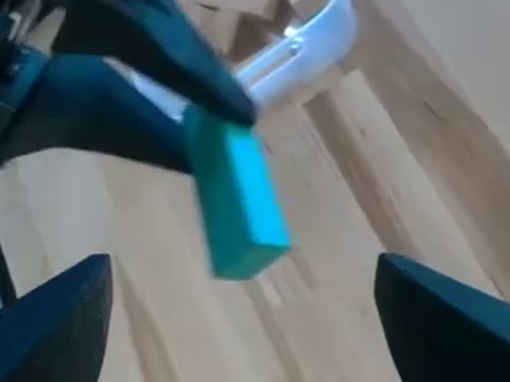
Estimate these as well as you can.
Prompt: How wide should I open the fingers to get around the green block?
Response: 26mm

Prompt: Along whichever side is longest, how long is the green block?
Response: 52mm

